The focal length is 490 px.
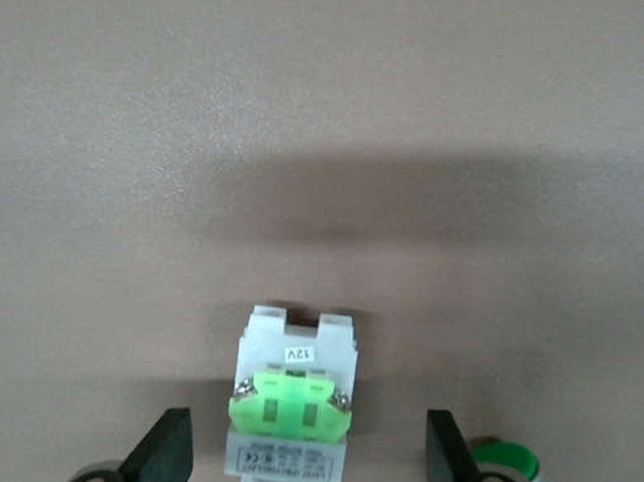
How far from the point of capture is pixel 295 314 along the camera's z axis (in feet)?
0.559

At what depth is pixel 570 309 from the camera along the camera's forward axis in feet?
0.552

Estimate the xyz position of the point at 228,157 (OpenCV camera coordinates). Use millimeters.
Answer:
(-31, -28, 164)

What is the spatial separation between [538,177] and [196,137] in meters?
0.116

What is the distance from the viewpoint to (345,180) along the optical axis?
0.164 m

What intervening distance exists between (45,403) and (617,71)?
0.229 m

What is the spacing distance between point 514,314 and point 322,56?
11.0 centimetres

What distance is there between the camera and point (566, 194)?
16.3 centimetres

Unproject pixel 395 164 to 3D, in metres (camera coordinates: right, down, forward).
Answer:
(0.025, -0.026, 0.163)

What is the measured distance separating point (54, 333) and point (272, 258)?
0.082 meters

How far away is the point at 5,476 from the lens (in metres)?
0.180

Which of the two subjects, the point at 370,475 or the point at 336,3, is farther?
the point at 370,475

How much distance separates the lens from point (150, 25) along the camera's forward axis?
0.159 meters

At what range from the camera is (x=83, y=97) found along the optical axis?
0.533 feet

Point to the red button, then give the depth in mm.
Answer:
(290, 437), 146 mm

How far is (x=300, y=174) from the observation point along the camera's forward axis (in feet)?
0.539
